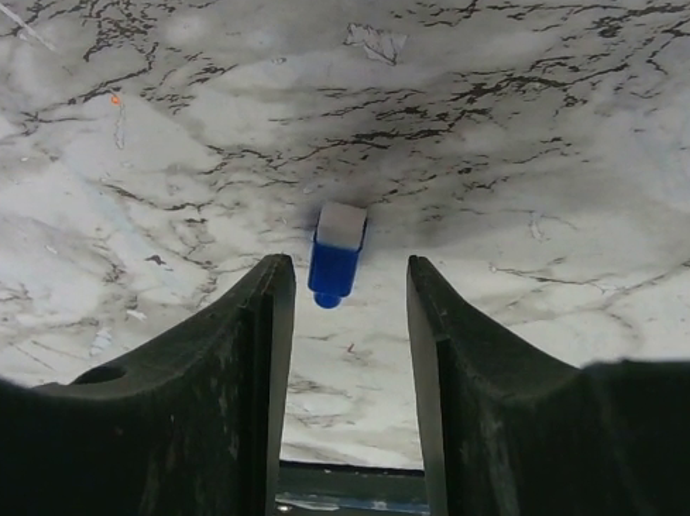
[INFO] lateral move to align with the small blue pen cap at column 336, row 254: 3 mm to the left.
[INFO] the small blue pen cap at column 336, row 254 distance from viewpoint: 150 mm.
